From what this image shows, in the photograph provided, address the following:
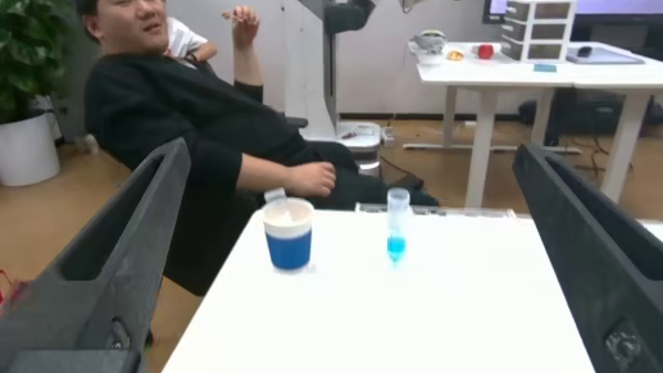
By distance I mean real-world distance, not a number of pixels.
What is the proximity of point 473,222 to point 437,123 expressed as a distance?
2.898 meters

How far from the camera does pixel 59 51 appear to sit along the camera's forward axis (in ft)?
7.841

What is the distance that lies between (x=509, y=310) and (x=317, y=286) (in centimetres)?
25.5

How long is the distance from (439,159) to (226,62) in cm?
196.9

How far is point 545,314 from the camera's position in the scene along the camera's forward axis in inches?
21.23

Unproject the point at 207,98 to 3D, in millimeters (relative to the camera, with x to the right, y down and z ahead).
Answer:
(-307, -218, 1005)

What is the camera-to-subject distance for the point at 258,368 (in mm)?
469

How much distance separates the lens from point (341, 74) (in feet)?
11.508

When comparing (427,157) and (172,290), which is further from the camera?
(427,157)

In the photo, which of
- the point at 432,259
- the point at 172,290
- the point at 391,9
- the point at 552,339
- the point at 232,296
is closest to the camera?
the point at 552,339

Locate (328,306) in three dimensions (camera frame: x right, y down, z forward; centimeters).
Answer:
(-0.4, 15.9, 55.5)

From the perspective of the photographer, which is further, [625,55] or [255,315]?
[625,55]

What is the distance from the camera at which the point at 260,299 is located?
22.38 inches

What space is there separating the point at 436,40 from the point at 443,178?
2.691 feet

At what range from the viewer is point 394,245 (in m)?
0.600

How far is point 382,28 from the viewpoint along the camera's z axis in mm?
3287

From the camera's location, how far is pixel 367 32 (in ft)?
10.871

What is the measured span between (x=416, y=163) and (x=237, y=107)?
186.5 cm

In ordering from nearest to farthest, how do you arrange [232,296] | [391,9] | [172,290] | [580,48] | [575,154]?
[232,296]
[172,290]
[580,48]
[575,154]
[391,9]

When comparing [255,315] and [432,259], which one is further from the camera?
[432,259]

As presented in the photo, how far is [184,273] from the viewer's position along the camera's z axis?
41.34 inches

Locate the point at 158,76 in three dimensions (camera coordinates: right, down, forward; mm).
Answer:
(-411, -262, 960)

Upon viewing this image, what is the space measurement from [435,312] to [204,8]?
133.69 inches
